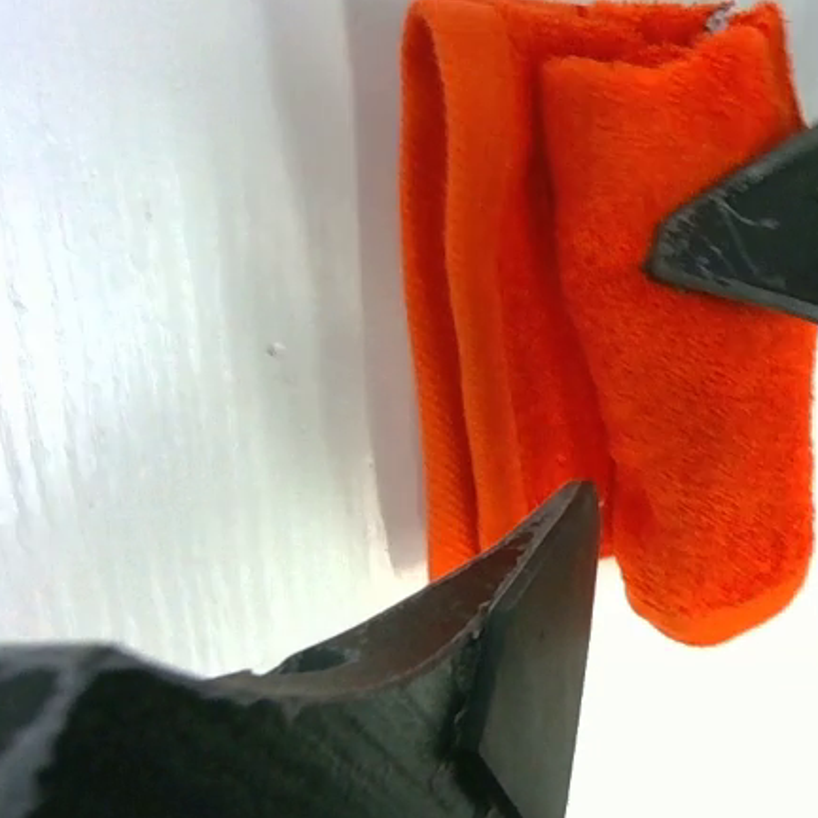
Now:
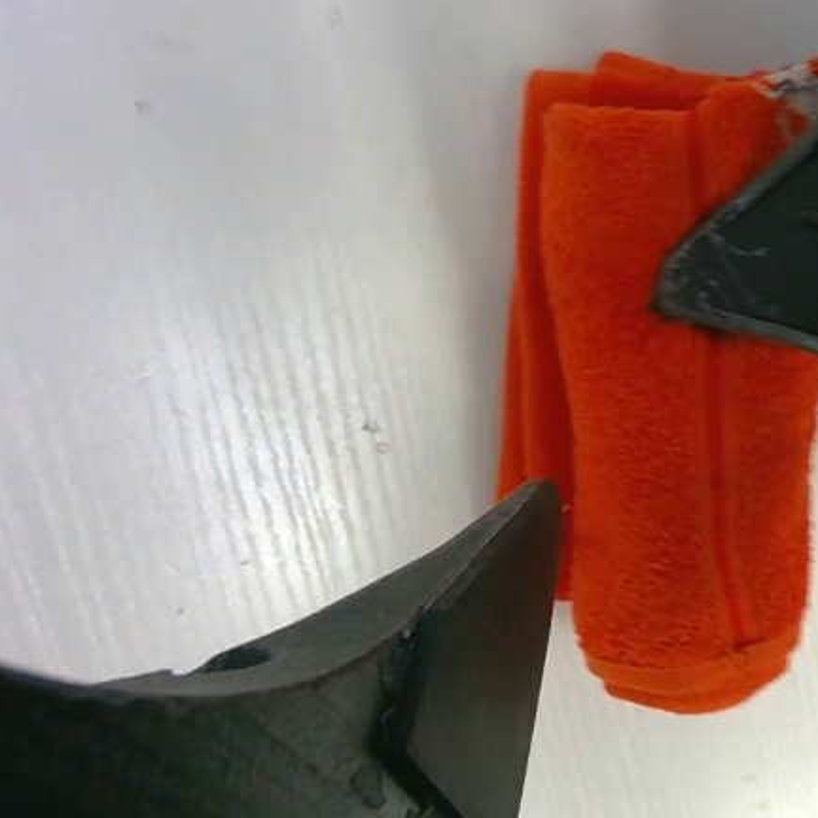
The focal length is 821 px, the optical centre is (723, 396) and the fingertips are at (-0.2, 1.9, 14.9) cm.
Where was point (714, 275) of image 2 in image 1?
[719, 242]
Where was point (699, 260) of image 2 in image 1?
[703, 226]
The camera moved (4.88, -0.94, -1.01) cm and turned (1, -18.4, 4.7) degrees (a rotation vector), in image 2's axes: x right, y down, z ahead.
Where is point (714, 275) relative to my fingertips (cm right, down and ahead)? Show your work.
Same point in image 1: (719, 242)
Lens distortion: small
Without the rotation = (719, 242) rotated by (-1, 18.4, -4.7) degrees = (978, 239)
Shift in x = 978 - 714 = 264 px
Pixels from centre = 978 - 723 = 255 px
Depth = (focal length × move right - pixels from centre × move ahead) / shift = (821 × 4.88 - 255 × (-1.01)) / 264 = (4006.48 - (-257.55)) / 264 = 4264.03 / 264 = 16.2 cm
Right of the camera = (x - centre x) × depth / focal length = (714 - 723) × 16.2 / 821 = -0.2 cm
Down from the camera = (y - centre y) × depth / focal length = (275 - 396) × 16.2 / 821 = -2.4 cm
From the fingertips = (right, down, depth) - fingertips = (-0.2, -2.4, 16.2) - (-0.2, 1.9, 14.9) = (0.0, -4.3, 1.3) cm
Would closing now pinch that exact spot? no
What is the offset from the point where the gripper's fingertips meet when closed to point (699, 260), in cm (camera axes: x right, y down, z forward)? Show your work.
Same point in image 1: (703, 226)
Lens distortion: small
Without the rotation = (703, 226) rotated by (-1, 18.4, -4.7) degrees = (959, 225)
Shift in x = 959 - 699 = 260 px
Pixels from centre = 959 - 723 = 236 px
Depth = (focal length × move right - pixels from centre × move ahead) / shift = (821 × 4.88 - 236 × (-1.01)) / 260 = (4006.48 - (-238.36)) / 260 = 4244.84 / 260 = 16.3 cm
Right of the camera = (x - centre x) × depth / focal length = (699 - 723) × 16.3 / 821 = -0.5 cm
Down from the camera = (y - centre y) × depth / focal length = (260 - 396) × 16.3 / 821 = -2.7 cm
From the fingertips = (right, down, depth) - fingertips = (-0.5, -2.7, 16.3) - (-0.2, 1.9, 14.9) = (-0.3, -4.6, 1.4) cm
Would closing now pinch that exact spot? no
